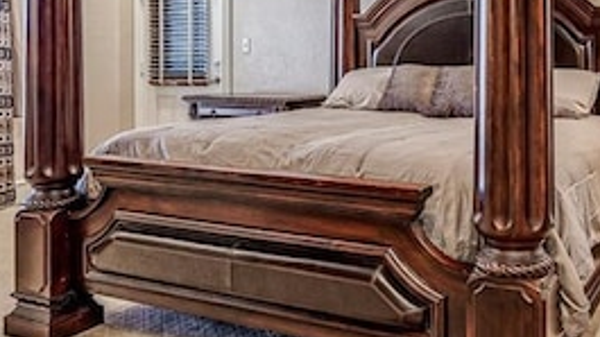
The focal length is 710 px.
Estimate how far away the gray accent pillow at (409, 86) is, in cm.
411.7
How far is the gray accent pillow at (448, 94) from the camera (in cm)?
397.5
